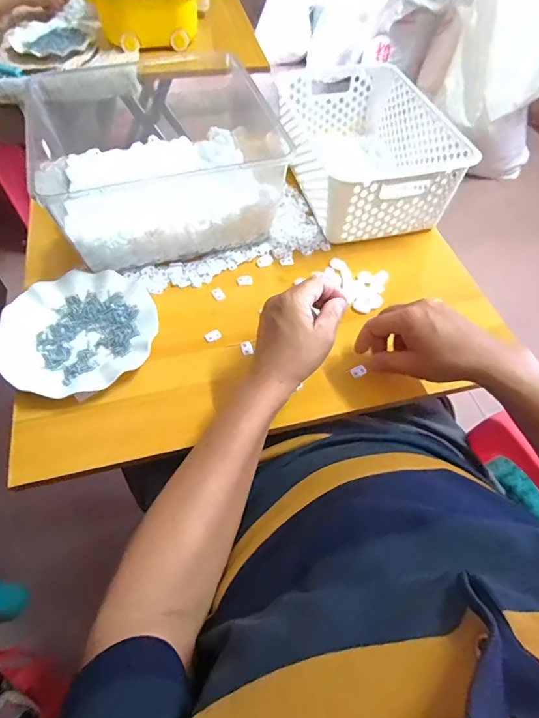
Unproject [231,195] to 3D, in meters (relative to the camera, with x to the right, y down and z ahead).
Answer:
(-0.049, -0.207, 0.543)

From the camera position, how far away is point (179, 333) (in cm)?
52.7

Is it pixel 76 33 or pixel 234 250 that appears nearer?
pixel 234 250

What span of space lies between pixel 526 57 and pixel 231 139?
1.177m

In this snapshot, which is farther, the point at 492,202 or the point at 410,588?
the point at 492,202

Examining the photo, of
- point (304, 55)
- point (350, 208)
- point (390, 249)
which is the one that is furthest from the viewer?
point (304, 55)

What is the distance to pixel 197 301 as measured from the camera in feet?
1.829

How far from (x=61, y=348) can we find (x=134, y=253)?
0.154 m

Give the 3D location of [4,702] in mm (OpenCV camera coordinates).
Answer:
(-434, 561, 657)

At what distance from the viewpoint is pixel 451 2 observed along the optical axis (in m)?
1.581

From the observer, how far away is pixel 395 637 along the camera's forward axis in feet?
0.630

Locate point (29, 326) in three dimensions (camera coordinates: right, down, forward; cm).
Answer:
(-29.4, -3.9, 51.1)

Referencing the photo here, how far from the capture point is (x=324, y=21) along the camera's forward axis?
198.6cm

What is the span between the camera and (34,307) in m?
0.526

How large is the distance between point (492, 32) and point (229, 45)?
821 millimetres

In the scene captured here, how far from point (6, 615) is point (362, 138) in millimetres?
1113

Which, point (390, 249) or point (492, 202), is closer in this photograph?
point (390, 249)

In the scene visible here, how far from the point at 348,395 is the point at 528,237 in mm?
1480

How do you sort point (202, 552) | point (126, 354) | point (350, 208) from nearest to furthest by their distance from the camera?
point (202, 552)
point (126, 354)
point (350, 208)

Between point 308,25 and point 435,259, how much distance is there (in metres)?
1.917

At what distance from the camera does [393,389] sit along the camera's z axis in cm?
49.8

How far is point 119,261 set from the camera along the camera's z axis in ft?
1.815

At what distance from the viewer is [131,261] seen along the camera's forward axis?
1.843 ft
